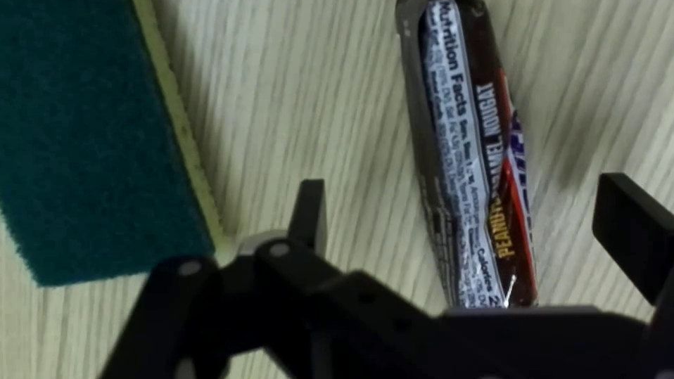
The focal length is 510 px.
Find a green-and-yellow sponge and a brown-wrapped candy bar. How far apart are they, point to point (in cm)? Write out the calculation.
Green-and-yellow sponge: pixel (58, 118), depth ~ 16.6 cm
Brown-wrapped candy bar: pixel (459, 138), depth ~ 15.0 cm
Difference in the image plane ~ 12.7 cm
Depth difference = 16.6 - 15.0 = 1.6 cm
Straight-line distance = sqrt(difference in the image plane**2 + depth difference**2) = sqrt(12.7**2 + 1.6**2) = 12.8 cm
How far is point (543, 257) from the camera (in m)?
0.187
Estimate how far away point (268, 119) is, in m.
0.180
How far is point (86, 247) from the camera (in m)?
0.180
